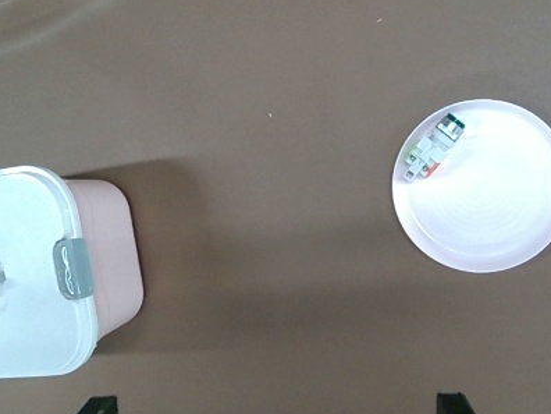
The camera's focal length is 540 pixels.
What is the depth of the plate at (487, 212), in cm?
56.4
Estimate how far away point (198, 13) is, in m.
0.67
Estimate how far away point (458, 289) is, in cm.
60.8
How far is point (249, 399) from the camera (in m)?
0.71
